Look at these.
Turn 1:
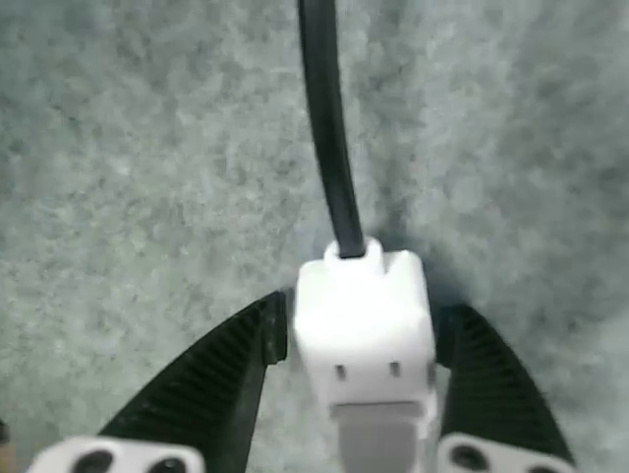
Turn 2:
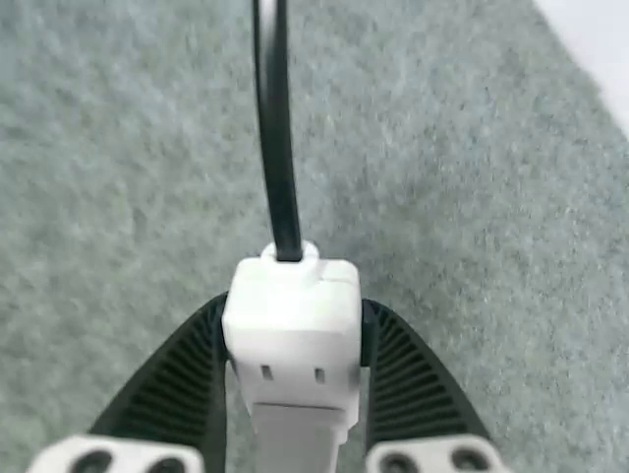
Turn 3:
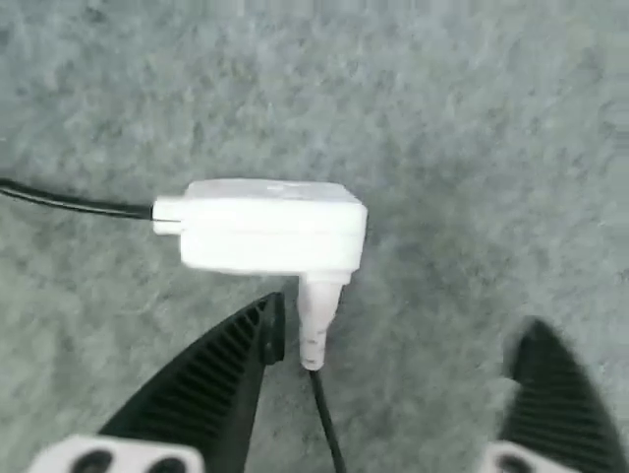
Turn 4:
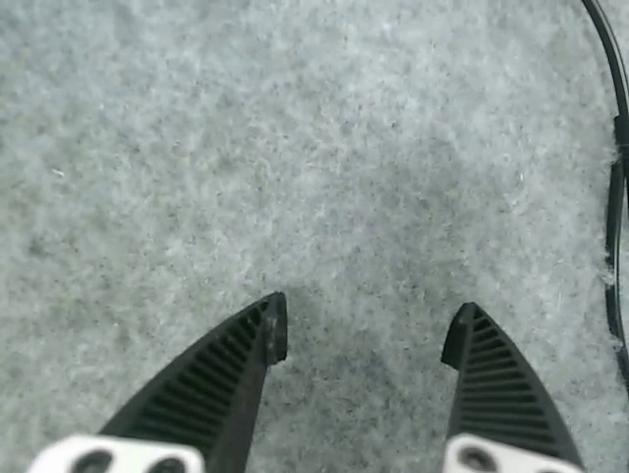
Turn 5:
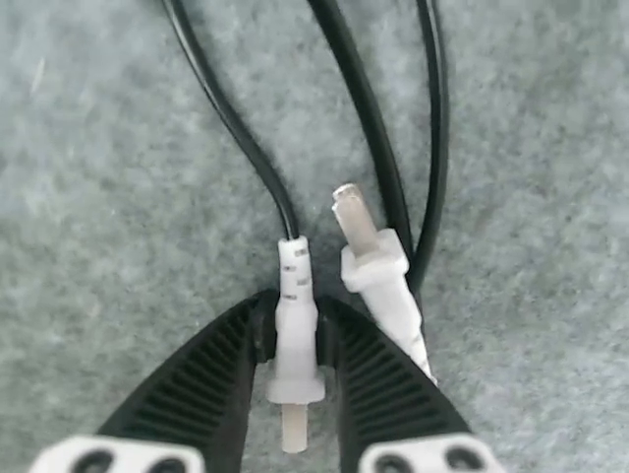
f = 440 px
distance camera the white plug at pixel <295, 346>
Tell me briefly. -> I'd say 10.9 centimetres.
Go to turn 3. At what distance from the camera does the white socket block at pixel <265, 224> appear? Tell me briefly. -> 11.7 centimetres.
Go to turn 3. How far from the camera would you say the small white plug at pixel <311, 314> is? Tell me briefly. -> 13.7 centimetres from the camera.
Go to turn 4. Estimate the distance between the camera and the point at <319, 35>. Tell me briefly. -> About 14.3 centimetres.
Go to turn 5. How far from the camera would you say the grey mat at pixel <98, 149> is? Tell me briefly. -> The grey mat at pixel <98, 149> sits about 9.8 centimetres away.
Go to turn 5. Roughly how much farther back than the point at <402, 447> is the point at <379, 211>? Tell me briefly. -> Around 4.0 centimetres, I think.
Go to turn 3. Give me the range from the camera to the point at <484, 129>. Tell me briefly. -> 16.9 centimetres, roughly.
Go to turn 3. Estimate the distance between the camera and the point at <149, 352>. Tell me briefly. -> 13.9 centimetres or so.
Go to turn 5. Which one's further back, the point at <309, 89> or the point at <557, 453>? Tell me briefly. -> The point at <557, 453> is further.
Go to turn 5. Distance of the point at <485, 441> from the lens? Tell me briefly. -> It's about 14.6 centimetres away.
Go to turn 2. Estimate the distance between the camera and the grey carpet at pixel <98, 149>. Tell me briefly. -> Maybe 13.0 centimetres.
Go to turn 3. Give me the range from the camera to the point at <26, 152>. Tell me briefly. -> The point at <26, 152> sits about 12.0 centimetres away.
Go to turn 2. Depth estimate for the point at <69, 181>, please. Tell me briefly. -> Somewhere near 12.6 centimetres.
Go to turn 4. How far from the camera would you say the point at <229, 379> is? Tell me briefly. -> Roughly 9.6 centimetres.
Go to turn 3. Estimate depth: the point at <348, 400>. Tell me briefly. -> Depth: 16.6 centimetres.
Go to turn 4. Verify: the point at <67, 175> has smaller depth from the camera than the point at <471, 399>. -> no
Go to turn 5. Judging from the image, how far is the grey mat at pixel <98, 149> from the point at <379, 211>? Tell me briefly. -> They're about 6.7 centimetres apart.
